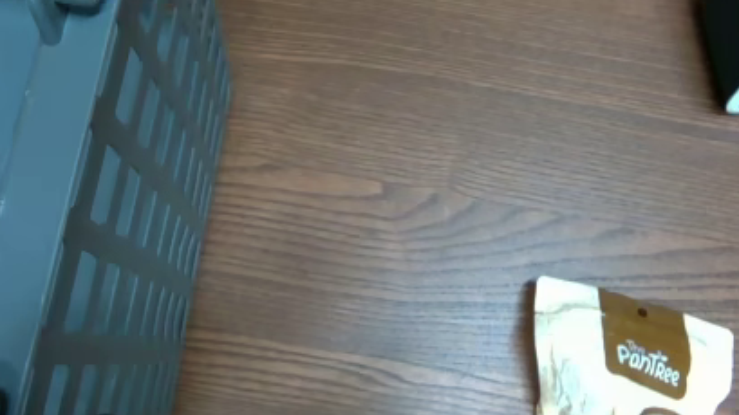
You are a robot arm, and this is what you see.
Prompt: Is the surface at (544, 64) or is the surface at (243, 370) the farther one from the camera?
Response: The surface at (544, 64).

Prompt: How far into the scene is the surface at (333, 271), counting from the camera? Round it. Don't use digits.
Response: Forty centimetres.

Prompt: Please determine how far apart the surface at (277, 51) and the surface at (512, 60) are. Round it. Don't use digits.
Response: Eighteen centimetres.

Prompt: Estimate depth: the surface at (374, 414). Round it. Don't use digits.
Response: Thirty-eight centimetres.

